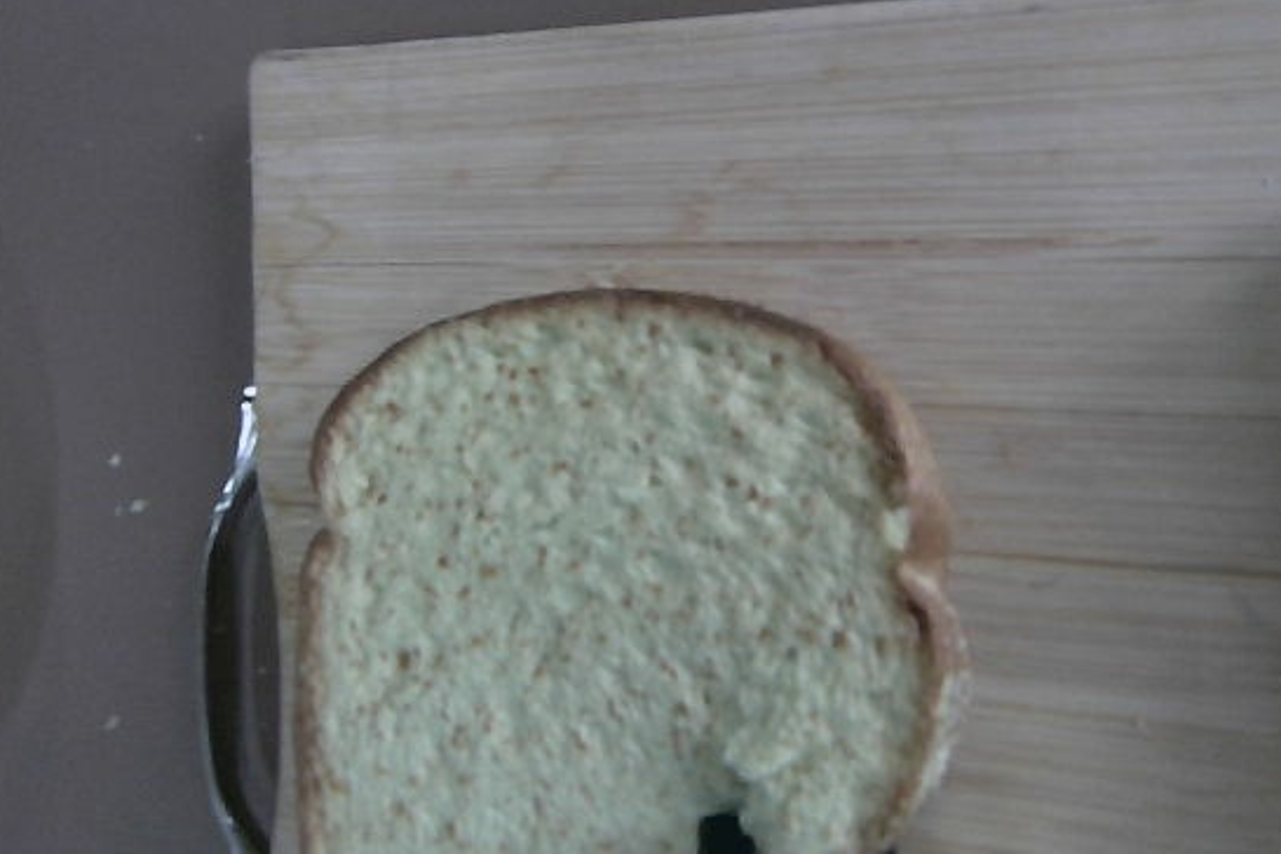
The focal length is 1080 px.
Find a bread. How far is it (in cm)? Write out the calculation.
Pixel: (620, 601)
Edge pixels: (306, 572), (944, 572)
Size in pixels = 944 - 306 = 638 px
Physical size ≈ 10.5 cm
Depth = focal length * physical size / size in pixels = 1080 * 10.5 / 638 = 17.8 cm
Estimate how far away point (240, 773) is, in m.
0.23
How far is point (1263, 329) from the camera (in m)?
0.16
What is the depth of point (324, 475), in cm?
18.3
